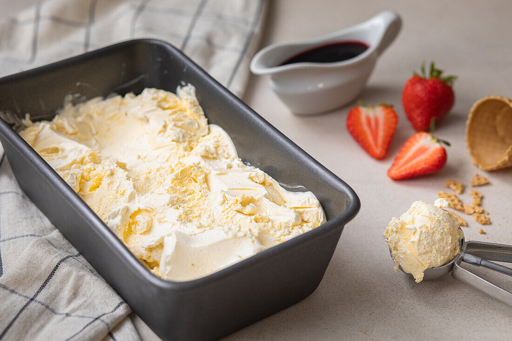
Q1. Which is closest to the camera between the halved strawberry at [419, 157] and the scoop of ice cream at [424, 238]? Tell me briefly.
A1. The scoop of ice cream is closer to the camera.

Q2. The whole strawberry at [427, 97] — how wide is it in reality? (in cm) Tell me briefly.
A2. Probably around 4.2 cm.

Q3. Does the halved strawberry at [419, 157] measure wider than 2 cm across? (yes/no)
A3. yes

Q4. Please check if the white gravy boat at [327, 75]'s width goes beyond 12 cm. (yes/no)
A4. no

Q5. Would the scoop of ice cream at [424, 238] make it through a 3.6 cm-wide passage? (yes/no)
A5. no

Q6. Please give distance of the scoop of ice cream at [424, 238] from the dark berry sauce at [329, 52]. (in cm) Tell me briefly.
A6. 22.5 cm or so.

